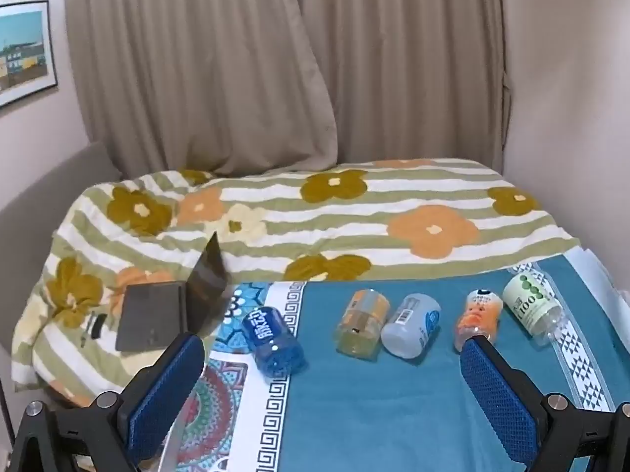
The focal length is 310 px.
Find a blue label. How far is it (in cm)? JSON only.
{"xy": [262, 324], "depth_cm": 38.1}
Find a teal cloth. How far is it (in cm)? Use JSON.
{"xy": [389, 446], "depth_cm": 28.9}
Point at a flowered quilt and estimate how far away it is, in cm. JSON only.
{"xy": [389, 218], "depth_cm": 97.8}
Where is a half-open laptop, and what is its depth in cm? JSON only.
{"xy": [155, 310], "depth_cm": 73.5}
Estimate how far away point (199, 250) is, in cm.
94.4
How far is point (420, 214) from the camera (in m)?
0.982
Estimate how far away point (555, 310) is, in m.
0.341
